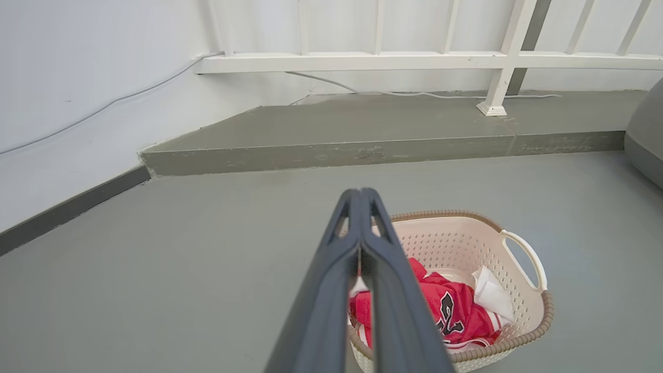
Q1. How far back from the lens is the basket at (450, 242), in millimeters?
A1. 551 mm

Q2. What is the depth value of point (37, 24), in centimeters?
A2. 51.8 cm

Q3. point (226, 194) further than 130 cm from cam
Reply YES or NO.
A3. NO

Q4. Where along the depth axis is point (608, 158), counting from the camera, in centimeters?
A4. 88.6 cm

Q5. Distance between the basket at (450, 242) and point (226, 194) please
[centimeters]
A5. 53.1 cm

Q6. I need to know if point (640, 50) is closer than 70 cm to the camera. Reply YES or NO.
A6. NO

